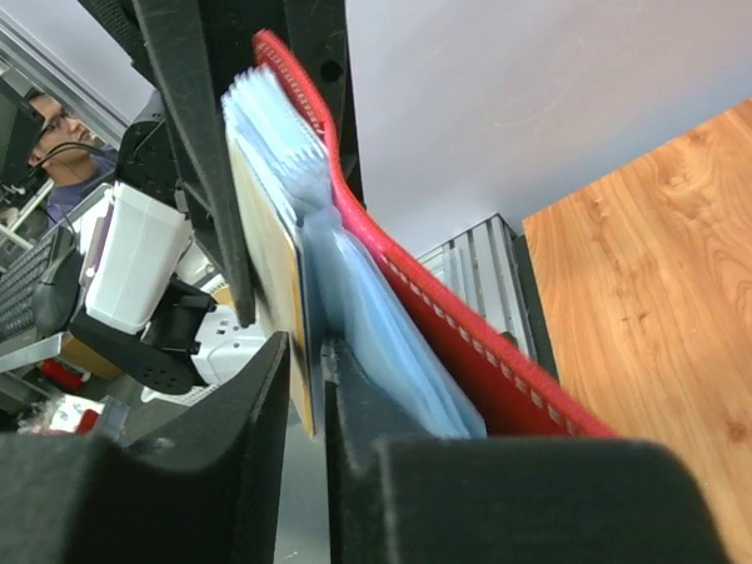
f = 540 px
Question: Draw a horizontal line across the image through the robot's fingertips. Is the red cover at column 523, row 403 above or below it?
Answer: below

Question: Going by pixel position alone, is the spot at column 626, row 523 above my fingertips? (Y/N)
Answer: N

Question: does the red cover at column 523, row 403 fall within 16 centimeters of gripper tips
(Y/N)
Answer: Y

